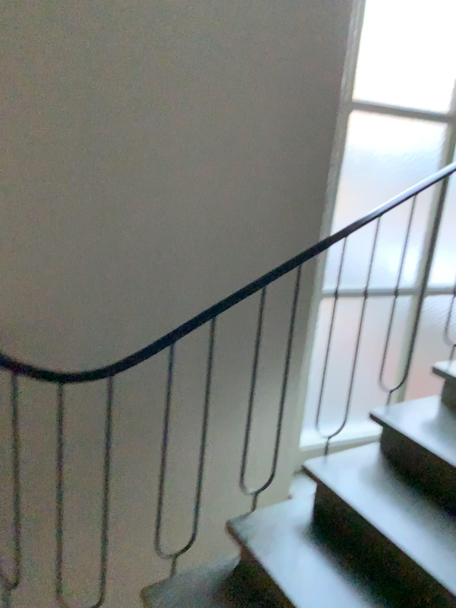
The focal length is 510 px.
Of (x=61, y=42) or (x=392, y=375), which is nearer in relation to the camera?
(x=61, y=42)

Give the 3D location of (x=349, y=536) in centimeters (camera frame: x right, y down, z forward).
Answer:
(42, 82, 175)

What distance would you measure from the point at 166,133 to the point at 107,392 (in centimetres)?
95

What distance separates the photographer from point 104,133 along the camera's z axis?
1631 millimetres

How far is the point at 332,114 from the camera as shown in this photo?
191cm

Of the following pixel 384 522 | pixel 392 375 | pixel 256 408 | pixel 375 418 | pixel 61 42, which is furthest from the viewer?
pixel 392 375

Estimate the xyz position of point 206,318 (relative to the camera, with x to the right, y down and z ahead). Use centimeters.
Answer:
(-8, 8, 189)

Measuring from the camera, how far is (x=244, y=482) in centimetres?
226

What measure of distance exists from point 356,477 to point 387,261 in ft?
2.70

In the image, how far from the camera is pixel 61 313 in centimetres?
174

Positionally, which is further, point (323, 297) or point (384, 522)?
point (323, 297)

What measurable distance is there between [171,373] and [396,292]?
0.92 m

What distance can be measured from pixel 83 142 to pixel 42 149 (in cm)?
12

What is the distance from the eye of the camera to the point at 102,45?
1.56 m

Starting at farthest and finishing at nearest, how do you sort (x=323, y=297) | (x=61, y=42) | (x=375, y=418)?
(x=375, y=418) → (x=323, y=297) → (x=61, y=42)

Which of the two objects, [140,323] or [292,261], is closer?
[292,261]

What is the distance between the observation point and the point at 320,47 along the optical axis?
182cm

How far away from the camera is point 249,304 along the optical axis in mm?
1991

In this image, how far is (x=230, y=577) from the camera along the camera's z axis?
1763 mm

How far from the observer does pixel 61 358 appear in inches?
70.1

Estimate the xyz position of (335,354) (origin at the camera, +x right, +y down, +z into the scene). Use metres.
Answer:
(0.54, 0.28, 2.55)

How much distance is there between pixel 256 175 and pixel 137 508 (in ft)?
4.67

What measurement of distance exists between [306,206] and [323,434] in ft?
4.02
